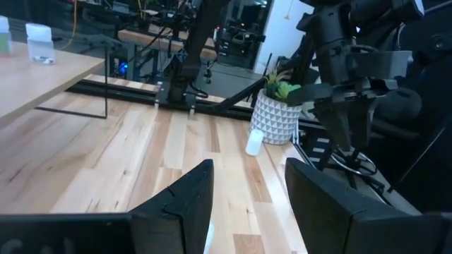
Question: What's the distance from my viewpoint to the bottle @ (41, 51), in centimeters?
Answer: 39.2 cm.

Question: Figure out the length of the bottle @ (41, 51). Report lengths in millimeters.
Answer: 63 mm.

